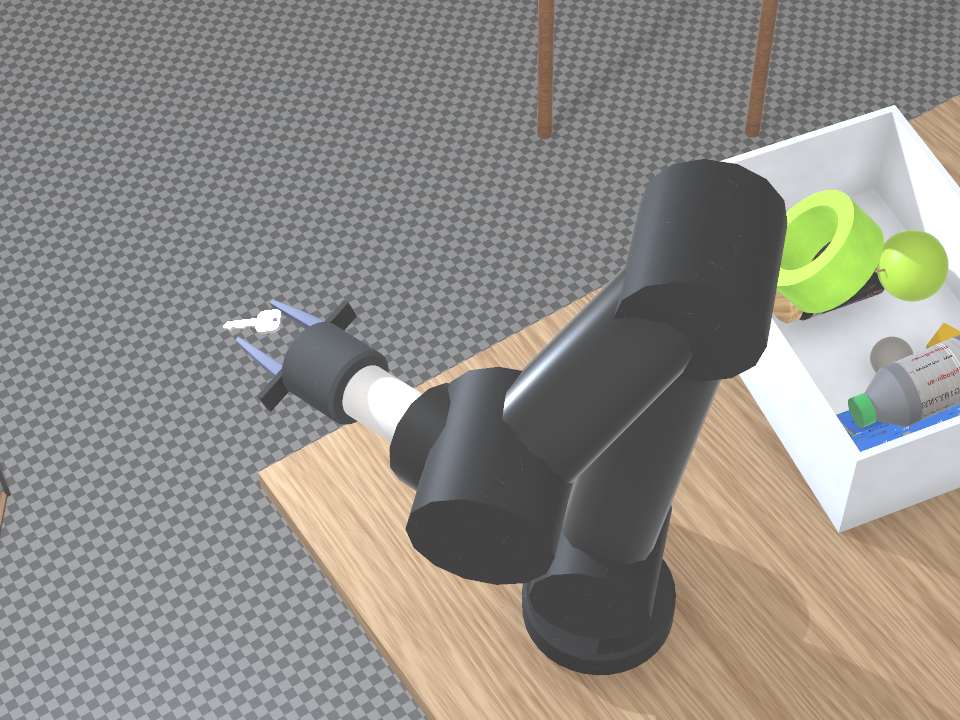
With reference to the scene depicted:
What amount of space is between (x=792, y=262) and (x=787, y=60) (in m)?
1.747

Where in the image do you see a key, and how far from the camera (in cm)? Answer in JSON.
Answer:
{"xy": [260, 323], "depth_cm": 146.9}

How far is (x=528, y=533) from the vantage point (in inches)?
49.74

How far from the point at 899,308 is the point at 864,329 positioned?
0.048m

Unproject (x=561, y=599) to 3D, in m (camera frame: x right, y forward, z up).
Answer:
(0.070, 1.592, -0.206)

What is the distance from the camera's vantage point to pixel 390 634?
1.695 meters

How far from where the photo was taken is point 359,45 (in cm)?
354.0

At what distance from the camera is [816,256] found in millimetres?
1870

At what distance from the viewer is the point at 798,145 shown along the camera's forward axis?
1905 millimetres

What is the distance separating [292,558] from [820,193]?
128.8 cm

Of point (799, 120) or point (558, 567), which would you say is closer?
point (558, 567)

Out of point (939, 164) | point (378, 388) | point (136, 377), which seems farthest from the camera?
point (136, 377)

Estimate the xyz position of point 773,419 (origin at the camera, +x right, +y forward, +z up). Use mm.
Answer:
(289, 1819, -59)

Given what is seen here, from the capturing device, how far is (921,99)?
342.4cm

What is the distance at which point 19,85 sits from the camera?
349.0cm

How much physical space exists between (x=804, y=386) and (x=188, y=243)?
1741 mm

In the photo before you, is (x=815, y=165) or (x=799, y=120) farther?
(x=799, y=120)

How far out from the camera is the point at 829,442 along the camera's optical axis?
1.703 m
